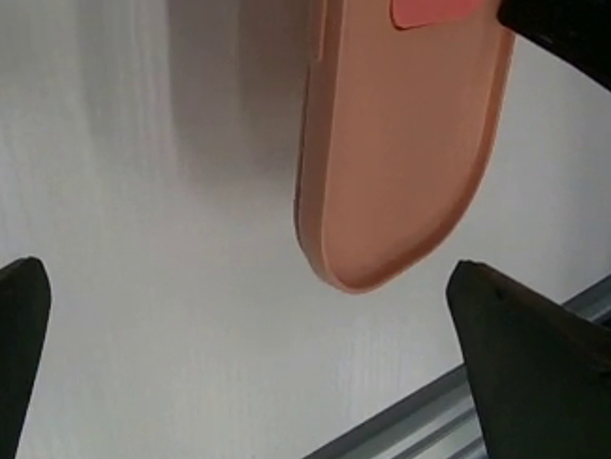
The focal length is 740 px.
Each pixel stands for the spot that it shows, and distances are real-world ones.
**Question:** I want to know how far the spot at (x=25, y=142) is from the spot at (x=523, y=328).
**Answer:** Roughly 5.8 in

**Question:** Which sits closer to the camera, the spot at (x=117, y=162) or the spot at (x=523, y=328), in this frame?
**Answer:** The spot at (x=523, y=328)

**Question:** Distance from camera to the spot at (x=589, y=168) minus distance to the spot at (x=292, y=435): what is it?
**Answer:** Roughly 3.3 in

**Question:** how far away is the spot at (x=55, y=277) from the camera in this shot
**Answer:** Roughly 8.9 in

**Question:** Give an estimate of the distance between the spot at (x=292, y=435) and the spot at (x=55, y=277).
**Answer:** Roughly 6.0 in

**Question:** Is it the case that the spot at (x=25, y=142) lies farther from the camera than the spot at (x=36, y=403)?
**Answer:** No

